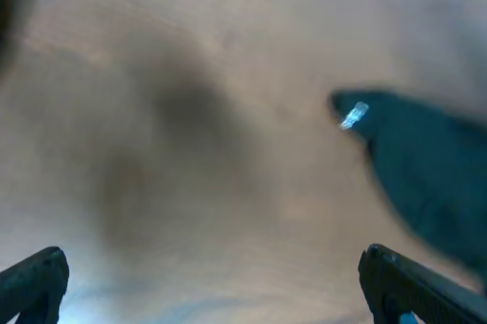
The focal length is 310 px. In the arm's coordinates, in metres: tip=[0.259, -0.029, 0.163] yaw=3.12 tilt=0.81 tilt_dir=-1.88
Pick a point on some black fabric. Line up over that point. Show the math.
Black fabric: pixel (446, 161)
Going straight down, the gripper lands at: (151, 255)
Gap right in the image ≈ 0.350 m
Gap up in the image ≈ 0.112 m
Image right, in the arm's axes = (cos(yaw), sin(yaw)) = (cos(3.12), sin(3.12)) = (-1.000, 0.022)
Image up, in the arm's axes = (-sin(yaw), cos(yaw)) = (-0.022, -1.000)
Move = gap right * image right + gap up * image up = 0.350 * (-1.000, 0.022) + 0.112 * (-0.022, -1.000) = (-0.352, -0.104) m
Target = tip + move = (0.259, -0.029) + (-0.352, -0.104) = (-0.093, -0.133) m
Distance to move = sqrt((-0.352)^2 + (-0.104)^2) = 0.367 m
Lined up before the move (within 0.02 m)? 0.367 >= 0.02, so no
